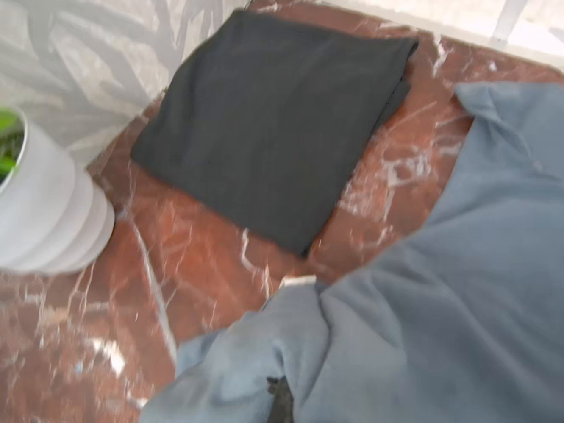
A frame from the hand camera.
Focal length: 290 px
Point column 74, row 301 lies at roughly 30.2 cm from the camera.
Judging by eye, point column 350, row 246 is 25.2 cm from the camera.
When point column 351, row 190 and point column 148, row 155 are compared by distance to the camera, the closer is point column 351, row 190.
A string stretched from point column 305, row 262 to point column 148, row 155 would measure 21.6 cm.
Of point column 134, row 364 and point column 152, row 208, the one nearer the lens is point column 134, row 364.
